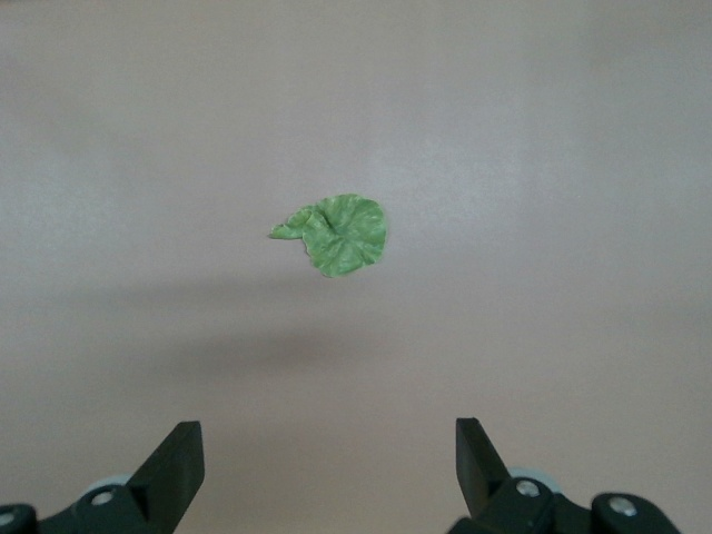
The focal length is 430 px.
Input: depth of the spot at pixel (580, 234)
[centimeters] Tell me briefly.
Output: The camera is 57.1 centimetres from the spot at pixel (580, 234).
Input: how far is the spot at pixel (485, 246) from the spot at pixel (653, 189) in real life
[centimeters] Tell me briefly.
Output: About 23.4 centimetres.
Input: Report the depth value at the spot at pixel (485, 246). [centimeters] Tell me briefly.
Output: 57.3 centimetres.
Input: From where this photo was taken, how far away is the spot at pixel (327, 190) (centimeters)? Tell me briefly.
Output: It's 56.5 centimetres away.
